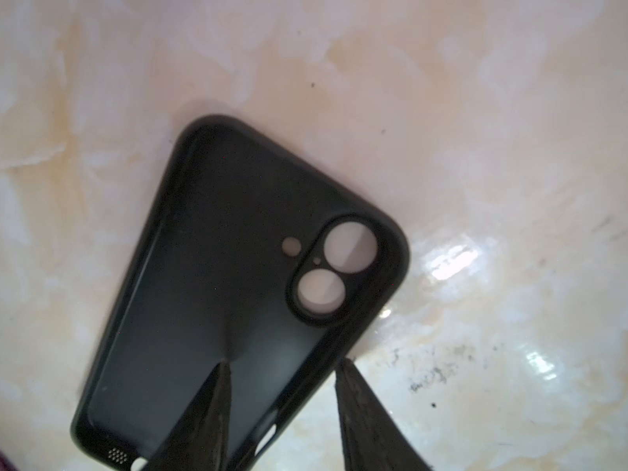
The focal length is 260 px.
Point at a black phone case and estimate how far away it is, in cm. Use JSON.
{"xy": [208, 305], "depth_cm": 9.8}
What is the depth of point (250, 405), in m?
0.109
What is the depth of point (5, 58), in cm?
8.1
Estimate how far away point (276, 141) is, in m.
0.079
